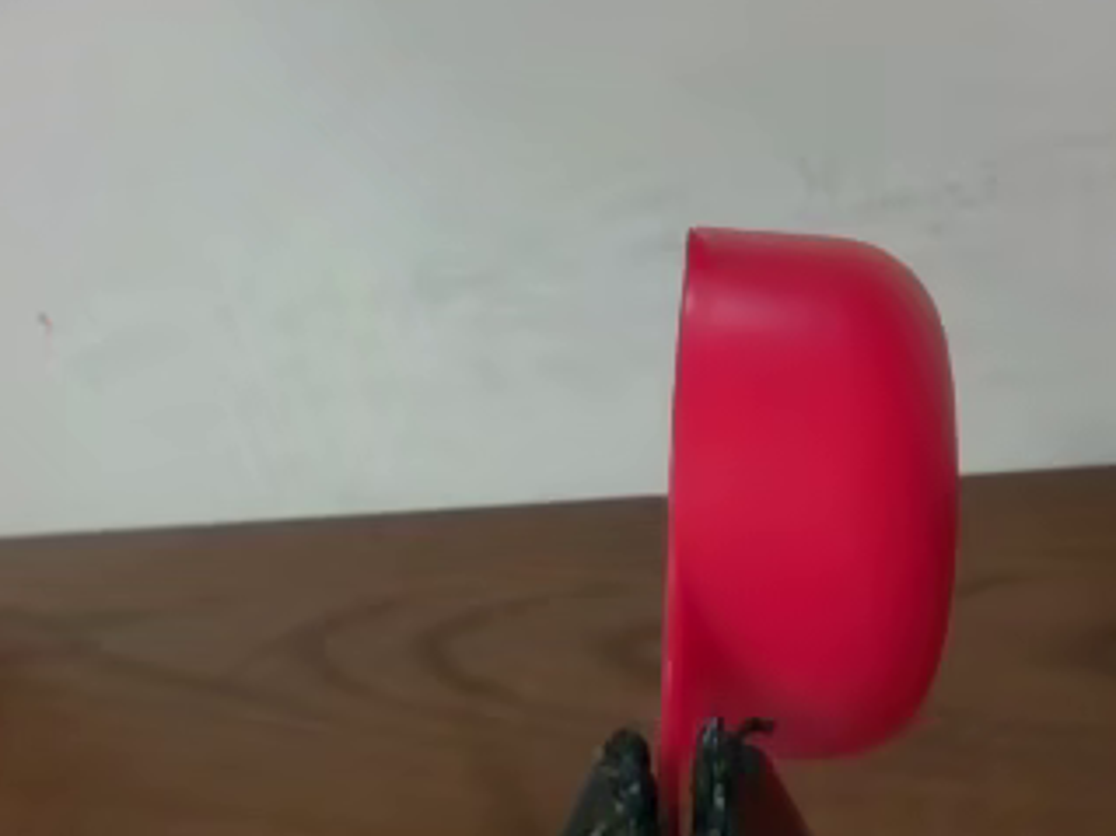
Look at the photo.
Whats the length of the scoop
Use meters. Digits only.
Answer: 0.051
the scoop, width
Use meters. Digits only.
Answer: 0.027
